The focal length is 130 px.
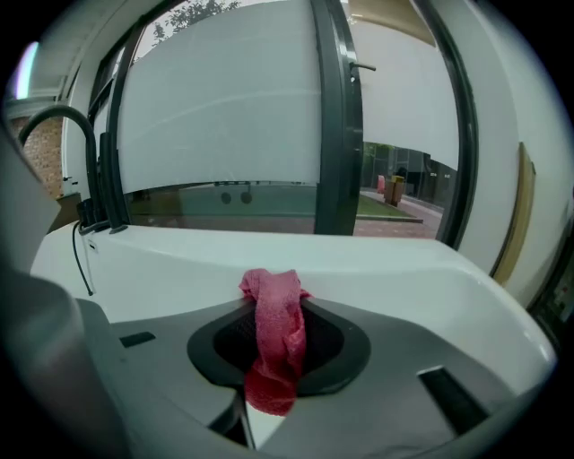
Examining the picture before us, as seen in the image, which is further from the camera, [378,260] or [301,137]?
[301,137]

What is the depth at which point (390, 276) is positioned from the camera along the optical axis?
4.10 inches

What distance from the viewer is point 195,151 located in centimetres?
52.5

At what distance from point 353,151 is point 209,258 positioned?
0.570 metres

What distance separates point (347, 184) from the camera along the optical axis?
0.497 m

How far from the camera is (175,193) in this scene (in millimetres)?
626

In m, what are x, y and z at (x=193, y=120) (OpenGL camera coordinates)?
(-0.440, 0.513, -0.465)

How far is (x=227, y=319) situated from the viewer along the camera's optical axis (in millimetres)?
63

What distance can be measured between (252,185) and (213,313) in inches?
23.20

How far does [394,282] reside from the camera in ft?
0.328

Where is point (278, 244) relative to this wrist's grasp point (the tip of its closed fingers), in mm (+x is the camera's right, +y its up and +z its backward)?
(0, 37, -23)

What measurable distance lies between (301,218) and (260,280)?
56.5 centimetres

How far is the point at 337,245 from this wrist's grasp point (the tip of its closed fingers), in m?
0.073

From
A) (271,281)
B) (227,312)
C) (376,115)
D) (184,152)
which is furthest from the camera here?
(184,152)

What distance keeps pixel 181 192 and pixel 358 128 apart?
89.4 centimetres

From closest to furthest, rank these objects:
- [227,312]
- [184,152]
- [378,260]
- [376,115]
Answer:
[227,312], [378,260], [376,115], [184,152]

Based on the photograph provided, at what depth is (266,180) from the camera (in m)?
0.567

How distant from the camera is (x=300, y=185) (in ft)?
1.866

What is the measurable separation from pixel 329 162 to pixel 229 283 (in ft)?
1.681

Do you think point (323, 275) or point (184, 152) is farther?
point (184, 152)

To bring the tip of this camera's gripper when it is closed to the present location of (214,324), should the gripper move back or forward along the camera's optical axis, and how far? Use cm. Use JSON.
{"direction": "back", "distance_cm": 5.1}

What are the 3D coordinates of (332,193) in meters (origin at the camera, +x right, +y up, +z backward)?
(0.184, 0.138, -0.509)

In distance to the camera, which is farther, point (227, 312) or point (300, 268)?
point (300, 268)

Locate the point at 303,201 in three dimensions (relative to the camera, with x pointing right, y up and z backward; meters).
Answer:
(0.081, 0.123, -0.608)

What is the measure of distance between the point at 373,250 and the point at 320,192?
45.4 cm

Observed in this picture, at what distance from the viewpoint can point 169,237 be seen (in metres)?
0.131

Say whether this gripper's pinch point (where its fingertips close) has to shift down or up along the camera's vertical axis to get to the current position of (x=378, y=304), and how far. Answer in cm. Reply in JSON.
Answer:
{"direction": "down", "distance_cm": 2.6}
